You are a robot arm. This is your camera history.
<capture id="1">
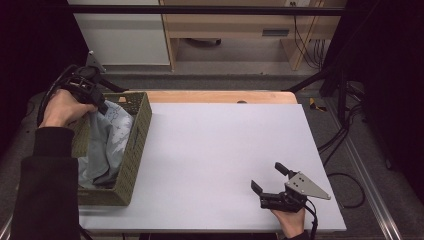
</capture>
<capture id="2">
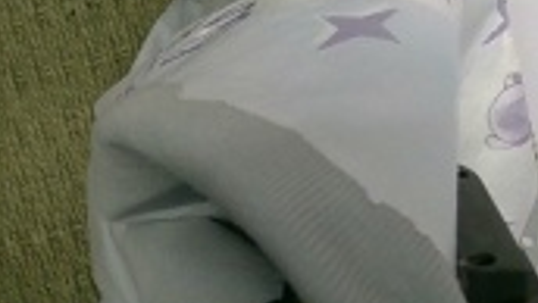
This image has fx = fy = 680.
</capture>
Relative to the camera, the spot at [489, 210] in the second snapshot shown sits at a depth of 101 mm.
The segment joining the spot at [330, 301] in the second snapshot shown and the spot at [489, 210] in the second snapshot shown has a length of 40 mm.
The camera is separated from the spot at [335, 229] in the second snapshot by 76 mm.
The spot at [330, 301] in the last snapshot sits 72 mm from the camera.
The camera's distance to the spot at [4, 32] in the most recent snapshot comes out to 329 mm.
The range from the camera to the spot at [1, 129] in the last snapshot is 331 mm.
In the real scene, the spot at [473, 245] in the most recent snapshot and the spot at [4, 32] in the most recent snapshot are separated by 291 mm, point to point.
